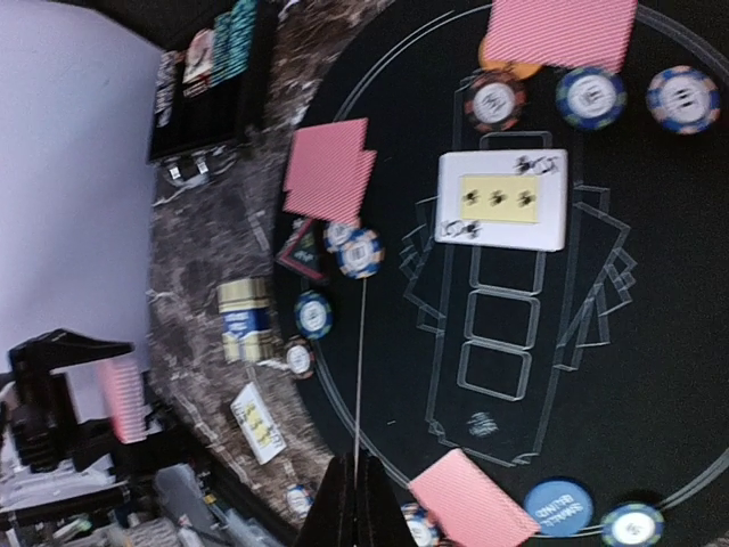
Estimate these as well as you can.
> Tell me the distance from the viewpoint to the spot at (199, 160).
It's about 456 millimeters away.
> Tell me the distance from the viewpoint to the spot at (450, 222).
It's about 265 millimeters away.
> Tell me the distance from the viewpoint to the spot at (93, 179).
It's about 580 millimeters away.
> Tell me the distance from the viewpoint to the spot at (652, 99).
It's about 157 millimeters away.
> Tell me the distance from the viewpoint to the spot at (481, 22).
It's about 236 millimeters away.
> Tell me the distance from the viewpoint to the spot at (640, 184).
It's about 180 millimeters away.
